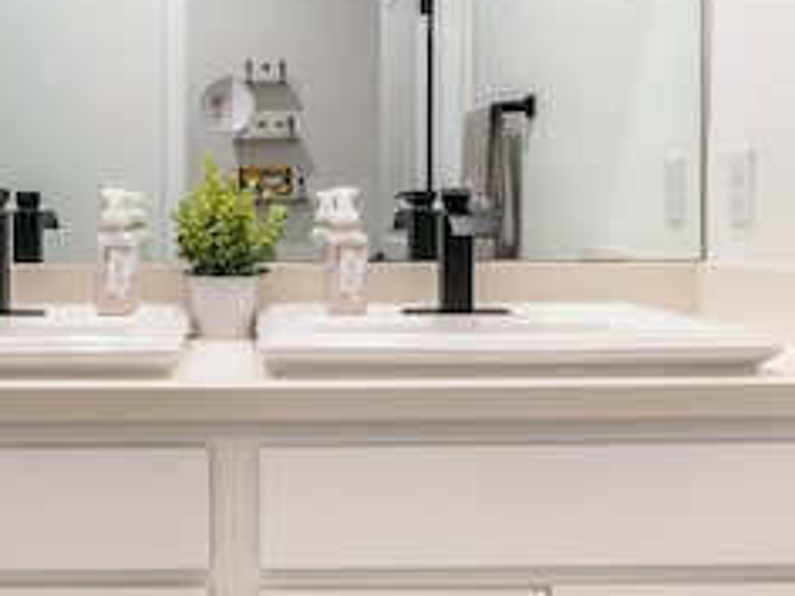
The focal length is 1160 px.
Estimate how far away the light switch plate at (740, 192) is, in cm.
162.2
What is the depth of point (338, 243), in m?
1.624
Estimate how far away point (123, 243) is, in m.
1.607
